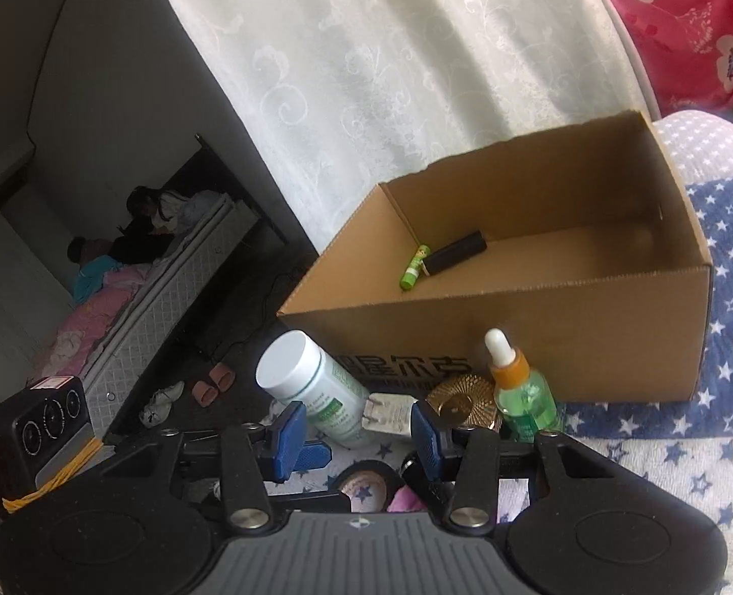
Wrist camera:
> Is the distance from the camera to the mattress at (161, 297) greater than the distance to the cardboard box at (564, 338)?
Yes
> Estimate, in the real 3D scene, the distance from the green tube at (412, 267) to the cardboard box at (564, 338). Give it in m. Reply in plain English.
From the green tube at (412, 267) to the cardboard box at (564, 338) it is 0.268 m.
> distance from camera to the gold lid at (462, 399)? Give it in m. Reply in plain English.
The range from the camera to the gold lid at (462, 399) is 0.229 m.
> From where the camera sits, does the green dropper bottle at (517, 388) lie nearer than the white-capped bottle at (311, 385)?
Yes
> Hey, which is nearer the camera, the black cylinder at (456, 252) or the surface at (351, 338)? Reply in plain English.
Checking the black cylinder at (456, 252) against the surface at (351, 338), the one with less depth is the surface at (351, 338).
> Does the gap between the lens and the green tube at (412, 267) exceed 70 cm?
No
